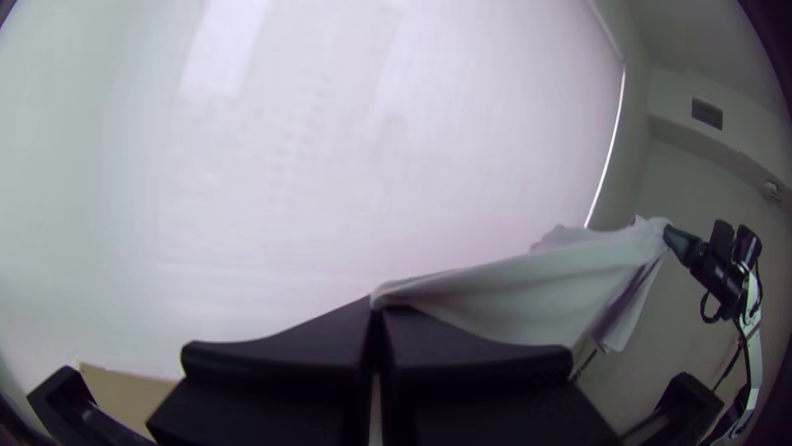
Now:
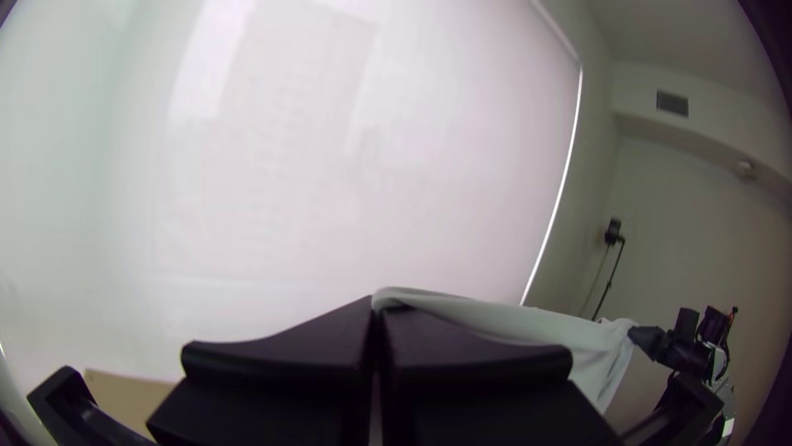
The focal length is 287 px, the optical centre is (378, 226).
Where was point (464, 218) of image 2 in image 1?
[505, 214]
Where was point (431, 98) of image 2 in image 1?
[484, 79]
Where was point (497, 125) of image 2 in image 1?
[545, 116]
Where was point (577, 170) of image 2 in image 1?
[613, 171]
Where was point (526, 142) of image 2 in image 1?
[571, 137]
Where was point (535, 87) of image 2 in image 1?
[582, 80]
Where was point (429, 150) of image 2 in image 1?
[478, 137]
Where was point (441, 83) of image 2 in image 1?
[495, 63]
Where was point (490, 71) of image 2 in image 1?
[543, 57]
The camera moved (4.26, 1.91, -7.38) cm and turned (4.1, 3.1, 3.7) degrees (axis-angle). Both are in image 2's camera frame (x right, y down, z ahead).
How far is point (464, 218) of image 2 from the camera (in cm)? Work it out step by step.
Same point in image 1: (505, 214)
Lens distortion: too large to triangulate
Estimated depth ≈ 72.5 cm
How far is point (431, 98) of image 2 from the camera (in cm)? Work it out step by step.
Same point in image 1: (484, 79)
Lens distortion: too large to triangulate
Estimated depth ≈ 56.3 cm
